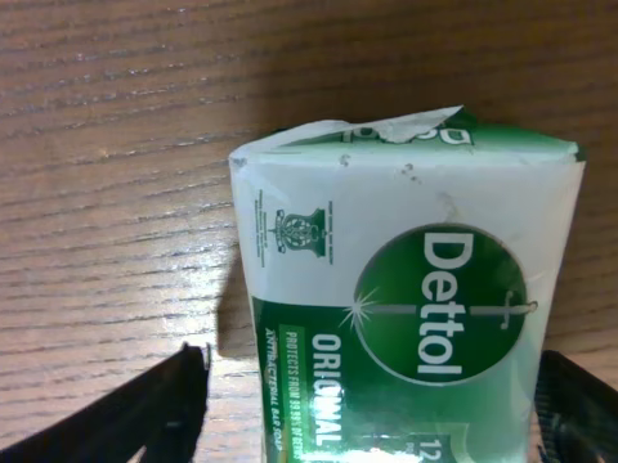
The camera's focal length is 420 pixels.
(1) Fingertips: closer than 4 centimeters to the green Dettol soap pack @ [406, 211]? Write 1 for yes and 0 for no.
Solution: 0
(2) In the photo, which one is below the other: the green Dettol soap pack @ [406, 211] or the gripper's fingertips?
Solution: the gripper's fingertips
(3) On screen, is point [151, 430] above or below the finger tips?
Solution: below
